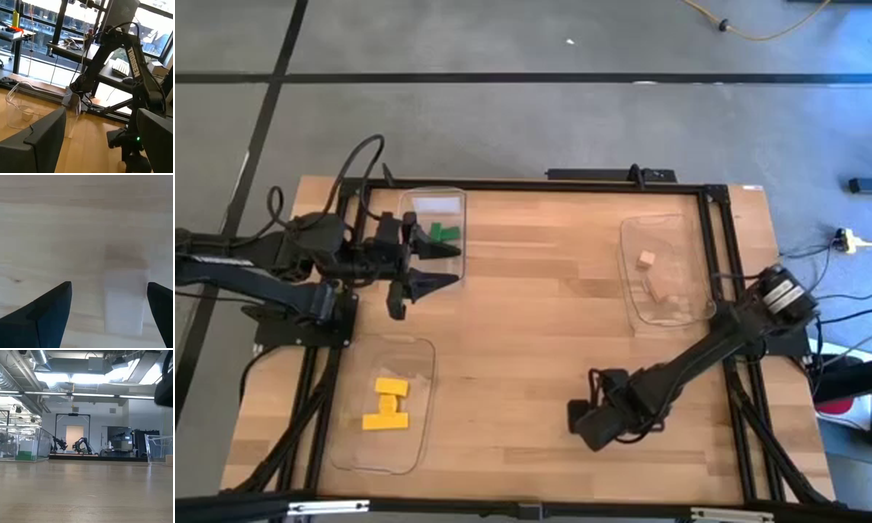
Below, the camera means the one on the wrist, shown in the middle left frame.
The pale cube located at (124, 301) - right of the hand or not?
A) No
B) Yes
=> B) Yes
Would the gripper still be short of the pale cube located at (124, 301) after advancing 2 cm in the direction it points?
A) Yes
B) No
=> B) No
